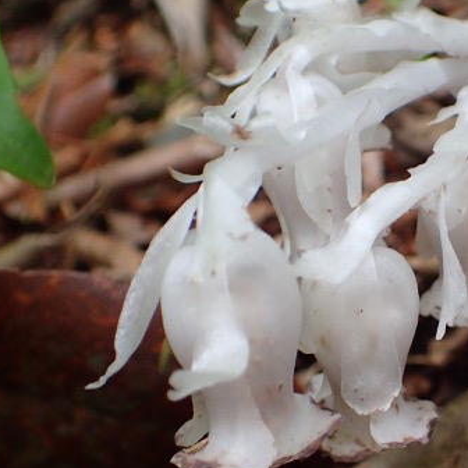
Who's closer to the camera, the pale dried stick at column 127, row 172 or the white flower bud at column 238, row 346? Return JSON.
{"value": "white flower bud"}
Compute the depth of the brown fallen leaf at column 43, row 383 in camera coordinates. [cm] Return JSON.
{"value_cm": 11.5}
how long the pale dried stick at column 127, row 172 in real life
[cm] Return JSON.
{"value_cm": 2.1}
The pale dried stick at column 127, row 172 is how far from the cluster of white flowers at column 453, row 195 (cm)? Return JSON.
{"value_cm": 5.8}
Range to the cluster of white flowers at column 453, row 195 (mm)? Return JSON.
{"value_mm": 96}
